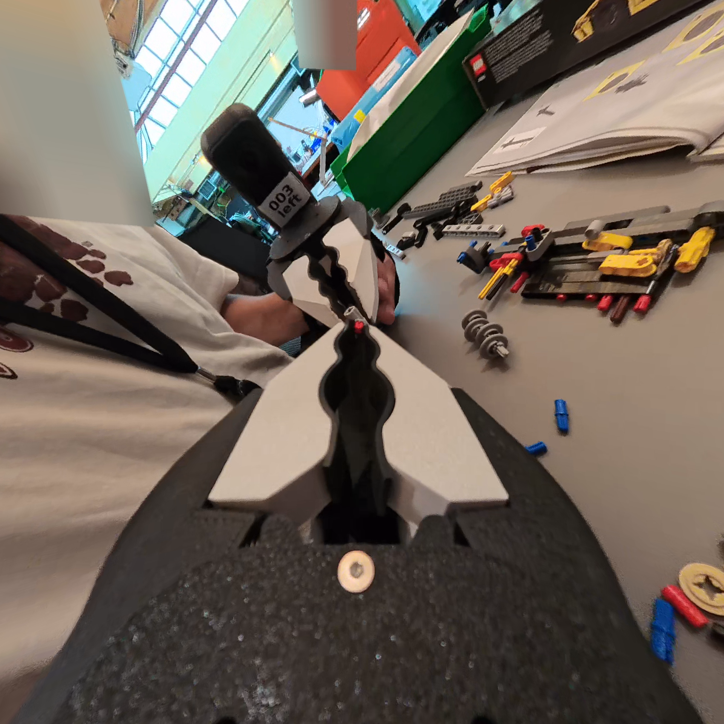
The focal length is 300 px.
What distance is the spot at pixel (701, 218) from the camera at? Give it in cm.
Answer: That's 14.7 cm.
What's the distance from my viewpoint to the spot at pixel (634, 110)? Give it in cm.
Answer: The depth is 21.7 cm.
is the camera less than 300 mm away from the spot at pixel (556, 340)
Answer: Yes
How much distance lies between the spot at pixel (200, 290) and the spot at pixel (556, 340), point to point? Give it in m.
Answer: That's roughly 0.403 m.
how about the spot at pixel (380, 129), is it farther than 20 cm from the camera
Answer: Yes
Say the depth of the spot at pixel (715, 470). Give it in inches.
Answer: Approximately 4.3 in.
